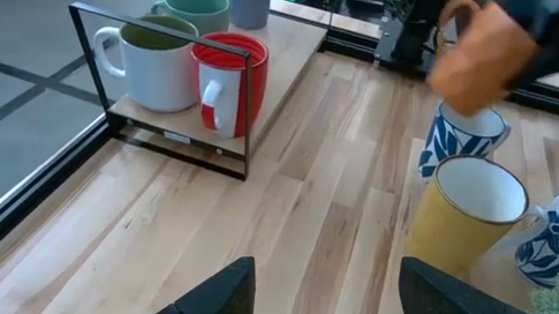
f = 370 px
Question: Would turning the camera left reduce the error in centring the yellow mug?
Answer: No

Question: If someone looks at this photo as it is, which side, left or right, should they search for the yellow mug?
Answer: Right

